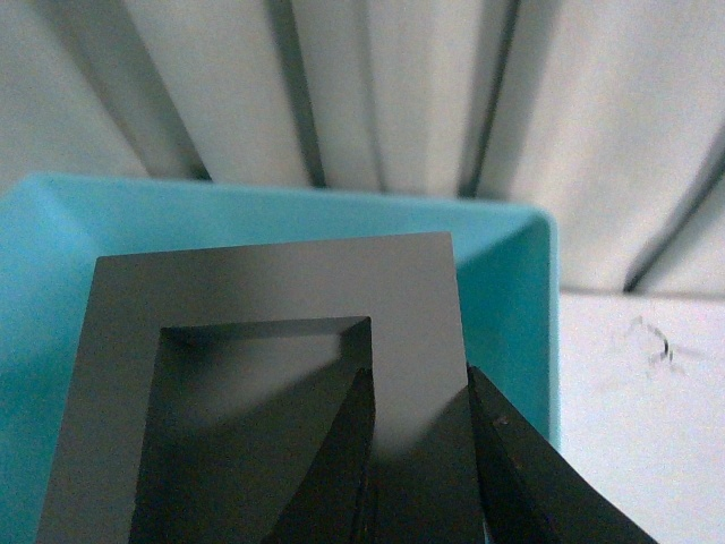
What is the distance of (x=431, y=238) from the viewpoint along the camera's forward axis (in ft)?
0.34

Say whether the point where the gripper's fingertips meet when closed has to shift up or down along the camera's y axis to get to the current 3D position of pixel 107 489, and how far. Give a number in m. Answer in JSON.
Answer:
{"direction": "down", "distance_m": 0.021}

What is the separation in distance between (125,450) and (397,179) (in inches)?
6.56

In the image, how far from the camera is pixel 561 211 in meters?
0.22

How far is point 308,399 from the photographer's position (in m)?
0.11

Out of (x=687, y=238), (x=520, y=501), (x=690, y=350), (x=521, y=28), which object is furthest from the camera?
(x=690, y=350)

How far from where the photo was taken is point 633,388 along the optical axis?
0.876 feet

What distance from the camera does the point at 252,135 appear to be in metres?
0.22

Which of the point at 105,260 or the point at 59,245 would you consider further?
the point at 59,245

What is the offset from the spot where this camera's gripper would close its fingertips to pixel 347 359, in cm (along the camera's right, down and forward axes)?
(-1.2, -0.3, 0.9)

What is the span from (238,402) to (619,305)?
27.7 centimetres

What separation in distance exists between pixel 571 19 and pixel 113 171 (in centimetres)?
25.0

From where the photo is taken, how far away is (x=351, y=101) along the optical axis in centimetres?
19.4

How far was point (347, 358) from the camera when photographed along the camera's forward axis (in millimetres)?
109

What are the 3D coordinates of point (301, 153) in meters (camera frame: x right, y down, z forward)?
(-0.032, -0.064, 0.234)

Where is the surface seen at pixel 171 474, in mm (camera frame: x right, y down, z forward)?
(-44, 45, 102)

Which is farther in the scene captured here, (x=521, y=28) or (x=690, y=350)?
(x=690, y=350)

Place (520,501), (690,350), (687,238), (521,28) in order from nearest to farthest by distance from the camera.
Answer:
1. (520,501)
2. (521,28)
3. (687,238)
4. (690,350)

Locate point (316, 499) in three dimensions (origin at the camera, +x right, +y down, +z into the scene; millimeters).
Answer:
(-7, 32, 64)

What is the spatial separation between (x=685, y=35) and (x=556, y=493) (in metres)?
0.17

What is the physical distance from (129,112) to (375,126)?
0.470ft

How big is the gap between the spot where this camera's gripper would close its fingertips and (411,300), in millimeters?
18

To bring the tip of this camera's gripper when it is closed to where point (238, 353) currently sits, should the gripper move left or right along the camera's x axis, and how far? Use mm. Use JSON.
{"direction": "left", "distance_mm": 39}

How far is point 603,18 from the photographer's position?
5.80 inches

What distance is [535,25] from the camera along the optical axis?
0.16 meters

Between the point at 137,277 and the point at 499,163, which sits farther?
the point at 499,163

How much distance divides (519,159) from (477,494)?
0.517 ft
